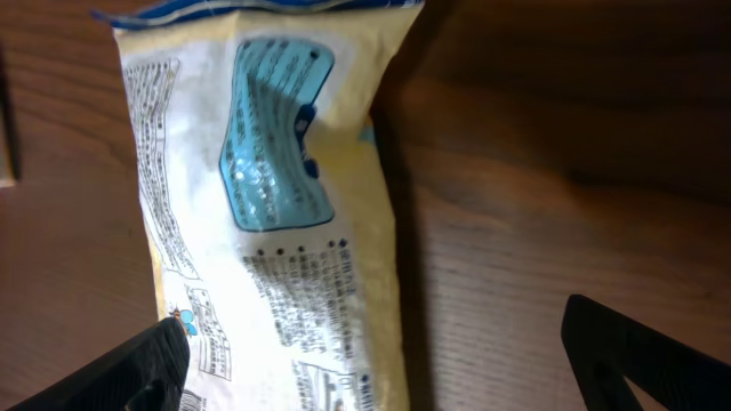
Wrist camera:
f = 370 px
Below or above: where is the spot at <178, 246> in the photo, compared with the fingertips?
Above

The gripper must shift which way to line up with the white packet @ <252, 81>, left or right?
Left

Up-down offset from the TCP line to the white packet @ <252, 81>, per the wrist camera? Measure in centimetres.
Up: 5.9 cm

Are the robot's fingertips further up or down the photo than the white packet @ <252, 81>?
Down

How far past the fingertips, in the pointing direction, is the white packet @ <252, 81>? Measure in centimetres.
3.8 cm

